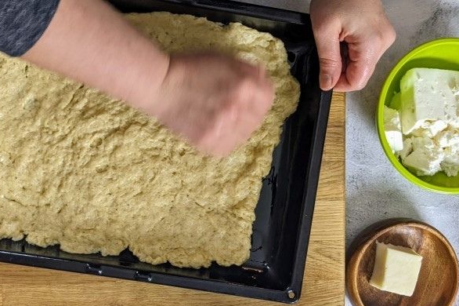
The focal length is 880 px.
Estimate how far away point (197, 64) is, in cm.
81.7
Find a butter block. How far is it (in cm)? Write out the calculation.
Pixel: (395, 269)
Edge pixels: (378, 242), (410, 295)
Size in pixels = √((410 - 378)² + (295 - 242)²) = 62 px
Physical size ≈ 6.9 cm
Distance = focal length · physical size / size in pixels = 880 · 6.9 / 62 = 97.9 cm
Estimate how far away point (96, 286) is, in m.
0.977
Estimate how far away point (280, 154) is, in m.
0.947
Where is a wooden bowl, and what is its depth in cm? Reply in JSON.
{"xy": [427, 284], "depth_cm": 100.6}
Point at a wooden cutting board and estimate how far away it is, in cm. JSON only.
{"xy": [72, 289], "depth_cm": 97.9}
